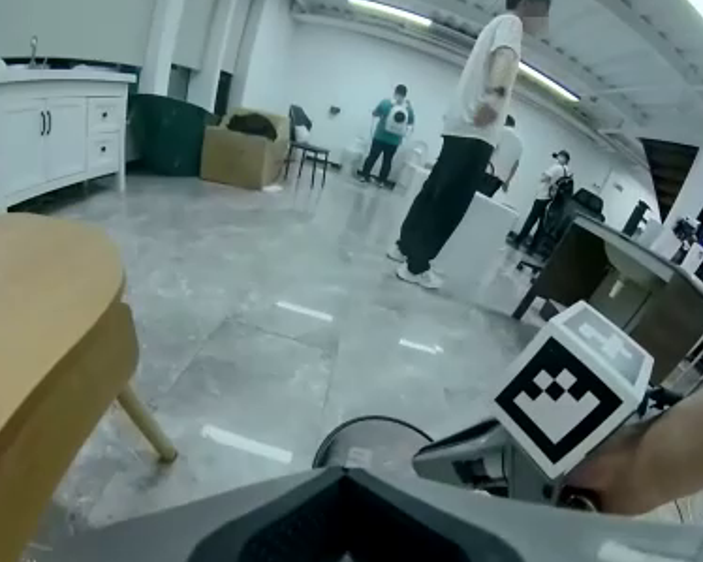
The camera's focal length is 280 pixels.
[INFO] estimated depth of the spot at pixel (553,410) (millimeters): 123
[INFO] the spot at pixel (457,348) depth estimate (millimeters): 1178
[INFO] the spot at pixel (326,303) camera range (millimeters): 1173
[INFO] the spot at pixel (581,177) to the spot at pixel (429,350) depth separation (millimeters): 3623
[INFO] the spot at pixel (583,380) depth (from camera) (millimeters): 116
